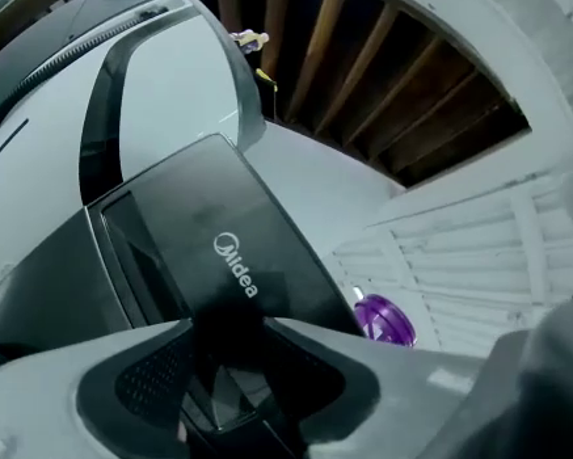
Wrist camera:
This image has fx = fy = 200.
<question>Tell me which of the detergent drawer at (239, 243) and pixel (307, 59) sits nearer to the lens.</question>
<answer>The detergent drawer at (239, 243).</answer>
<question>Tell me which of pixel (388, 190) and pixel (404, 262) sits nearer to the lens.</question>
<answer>Pixel (388, 190).</answer>
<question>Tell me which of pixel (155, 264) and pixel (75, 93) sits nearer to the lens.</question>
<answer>Pixel (155, 264).</answer>
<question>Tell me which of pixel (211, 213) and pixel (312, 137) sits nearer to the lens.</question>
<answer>Pixel (211, 213).</answer>
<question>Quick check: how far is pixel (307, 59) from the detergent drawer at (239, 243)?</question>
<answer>About 1403 millimetres.</answer>
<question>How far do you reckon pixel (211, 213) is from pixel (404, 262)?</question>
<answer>About 3105 millimetres.</answer>
